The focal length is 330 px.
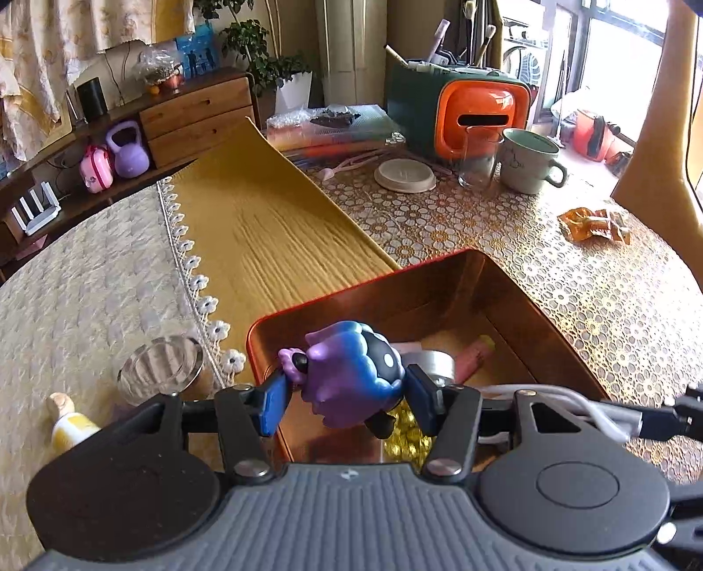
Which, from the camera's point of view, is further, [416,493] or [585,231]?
[585,231]

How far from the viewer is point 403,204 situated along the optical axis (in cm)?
38.8

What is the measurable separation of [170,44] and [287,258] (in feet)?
5.033

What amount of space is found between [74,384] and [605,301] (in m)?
0.547

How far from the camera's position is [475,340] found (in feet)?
0.801

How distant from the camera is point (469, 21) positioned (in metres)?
0.915

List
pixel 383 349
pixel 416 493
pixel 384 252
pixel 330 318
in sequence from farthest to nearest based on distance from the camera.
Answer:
pixel 384 252, pixel 330 318, pixel 383 349, pixel 416 493

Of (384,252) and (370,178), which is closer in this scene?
(384,252)

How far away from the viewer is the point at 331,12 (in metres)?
1.097

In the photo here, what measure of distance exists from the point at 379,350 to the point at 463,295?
152mm

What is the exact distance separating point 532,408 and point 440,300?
0.593 feet

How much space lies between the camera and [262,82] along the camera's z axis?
3.941ft

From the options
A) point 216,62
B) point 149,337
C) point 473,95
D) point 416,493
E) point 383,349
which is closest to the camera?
point 416,493

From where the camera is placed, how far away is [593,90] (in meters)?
1.616

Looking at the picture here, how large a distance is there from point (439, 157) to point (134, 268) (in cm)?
42.4

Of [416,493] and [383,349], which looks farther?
[383,349]

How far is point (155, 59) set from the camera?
95.8 centimetres

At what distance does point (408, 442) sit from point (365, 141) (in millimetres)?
414

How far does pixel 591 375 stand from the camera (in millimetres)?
159

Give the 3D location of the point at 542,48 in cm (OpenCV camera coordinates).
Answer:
(119.5, -149.8, 133.3)

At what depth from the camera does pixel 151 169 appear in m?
1.220

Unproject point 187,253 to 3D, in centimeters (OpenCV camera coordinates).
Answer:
(-18.0, -4.3, 33.7)

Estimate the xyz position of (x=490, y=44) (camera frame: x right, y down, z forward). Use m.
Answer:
(0.587, -1.025, 0.977)
